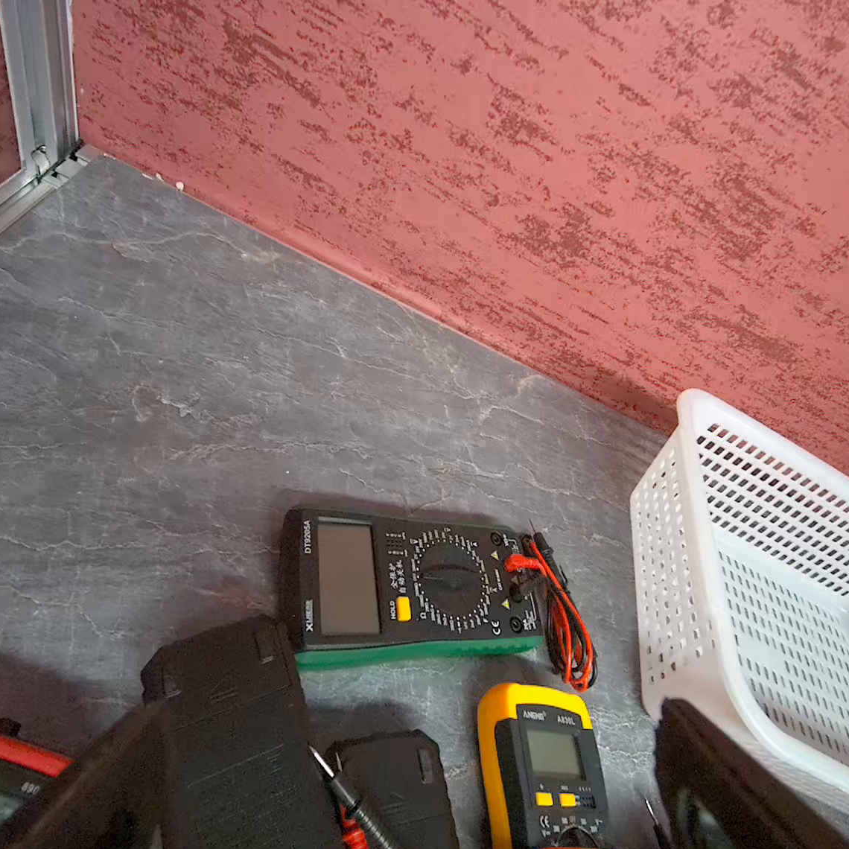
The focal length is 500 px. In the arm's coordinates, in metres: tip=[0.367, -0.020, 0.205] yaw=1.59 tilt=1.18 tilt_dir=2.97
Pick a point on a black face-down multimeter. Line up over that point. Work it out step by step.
Black face-down multimeter: pixel (233, 735)
Where the gripper would land: (257, 799)
Offset right in the image ≈ -0.013 m
Offset up in the image ≈ 0.021 m
Image right, in the arm's axes = (cos(yaw), sin(yaw)) = (cos(1.59), sin(1.59)) = (-0.019, 1.000)
Image up, in the arm's axes = (-sin(yaw), cos(yaw)) = (-1.000, -0.019)
Move = offset right × image right + offset up × image up = -0.013 × (-0.019, 1.000) + 0.021 × (-1.000, -0.019) = (-0.021, -0.013) m
New position = tip + move = (0.367, -0.020) + (-0.021, -0.013) = (0.346, -0.033) m
Length of the move = √((-0.021)² + (-0.013)²) = 0.025 m
Lined up already (within 0.02 m)? 0.025 ≥ 0.02, so no
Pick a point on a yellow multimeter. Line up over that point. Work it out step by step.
Yellow multimeter: pixel (544, 758)
Where the gripper would land: (257, 799)
Offset right in the image ≈ 0.153 m
Offset up in the image ≈ 0.023 m
Image right, in the arm's axes = (cos(yaw), sin(yaw)) = (cos(1.59), sin(1.59)) = (-0.019, 1.000)
Image up, in the arm's axes = (-sin(yaw), cos(yaw)) = (-1.000, -0.019)
Move = offset right × image right + offset up × image up = 0.153 × (-0.019, 1.000) + 0.023 × (-1.000, -0.019) = (-0.026, 0.153) m
New position = tip + move = (0.367, -0.020) + (-0.026, 0.153) = (0.341, 0.133) m
Length of the move = √((-0.026)² + 0.153²) = 0.155 m
Lined up already (within 0.02 m)? 0.155 ≥ 0.02, so no
